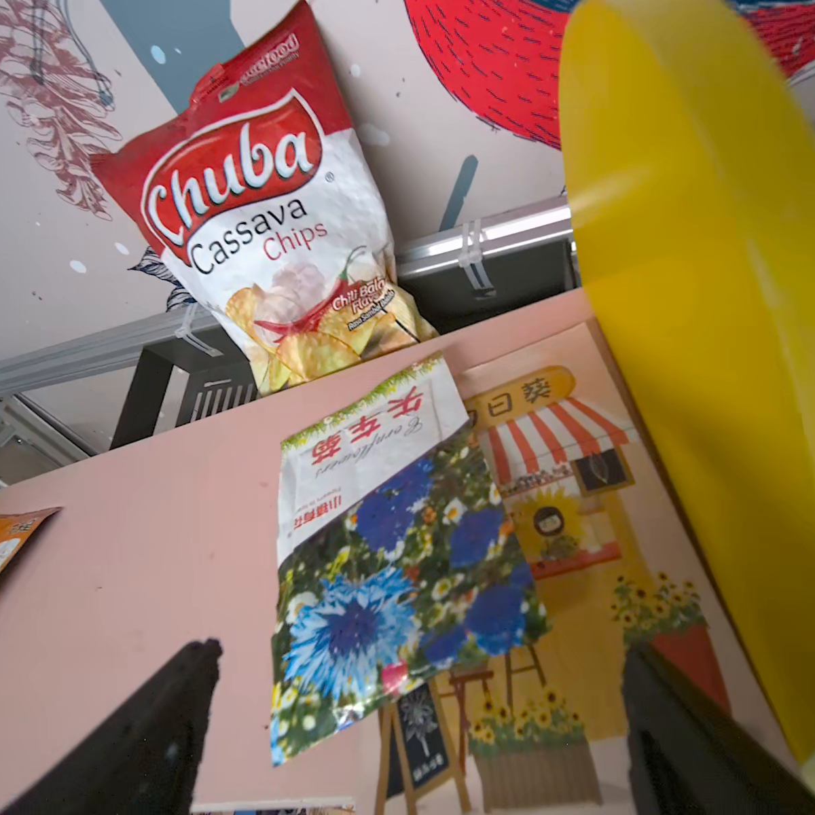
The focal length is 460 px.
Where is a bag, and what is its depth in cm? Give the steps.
Position in the image: (244, 188)
Edge pixels: (199, 83), (313, 378)
Apparent size = √((313 − 199)² + (378 − 83)²) = 316 px
Real size ≈ 19.7 cm
Distance from the camera = focal length × real size ÷ apparent size = 460 × 19.7 ÷ 316 = 28.7 cm
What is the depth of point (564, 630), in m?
0.141
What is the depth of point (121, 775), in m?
0.070
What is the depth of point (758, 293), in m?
0.065
